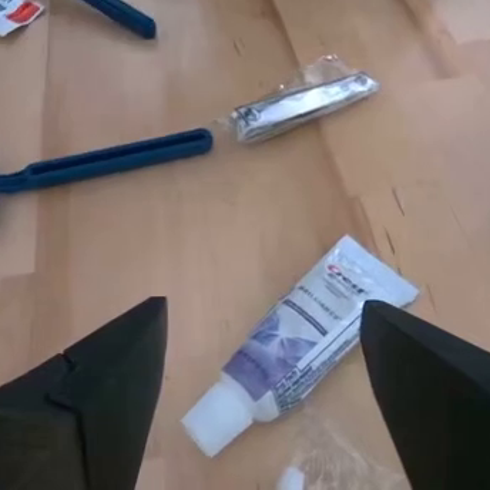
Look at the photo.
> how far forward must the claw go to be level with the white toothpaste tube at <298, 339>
1.5 inches.
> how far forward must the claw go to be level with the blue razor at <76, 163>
4.5 inches.
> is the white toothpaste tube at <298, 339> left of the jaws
Nope.
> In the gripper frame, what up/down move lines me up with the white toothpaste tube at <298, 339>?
Down: 1.2 inches.
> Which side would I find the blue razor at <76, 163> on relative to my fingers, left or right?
Left.
